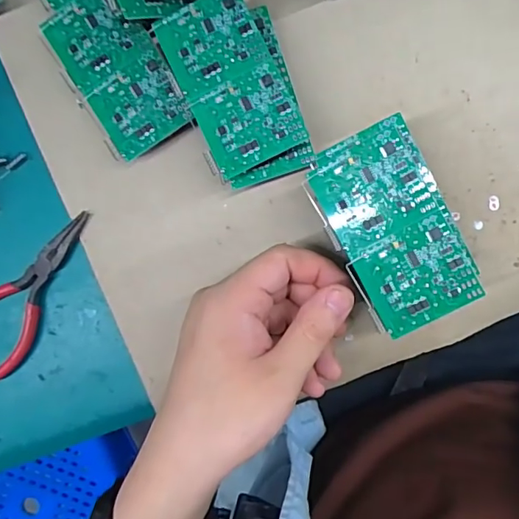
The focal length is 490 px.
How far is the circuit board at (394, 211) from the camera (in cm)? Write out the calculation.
Opposite edges: (347, 137), (439, 318)
Physical span ≈ 11.3 cm
Apparent span = √((439 - 347)² + (318 - 137)²) = 203 px
Distance from the camera = focal length · physical span / apparent span = 490 · 11.3 / 203 = 27.3 cm
